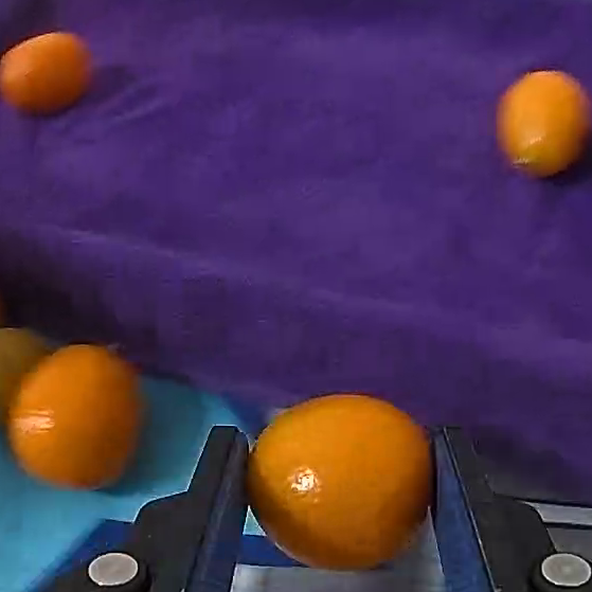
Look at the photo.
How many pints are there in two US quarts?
Four pints
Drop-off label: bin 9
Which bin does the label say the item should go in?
The label says it should go in bin 9.
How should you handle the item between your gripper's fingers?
Hold it firmly enough that it doesn't slip, but gently enough not to bruise or squash it.
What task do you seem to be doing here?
Picking up and moving fruit
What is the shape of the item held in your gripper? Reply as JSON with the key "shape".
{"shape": "round"}
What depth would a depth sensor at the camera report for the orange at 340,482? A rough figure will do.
Roughly 4 inches.
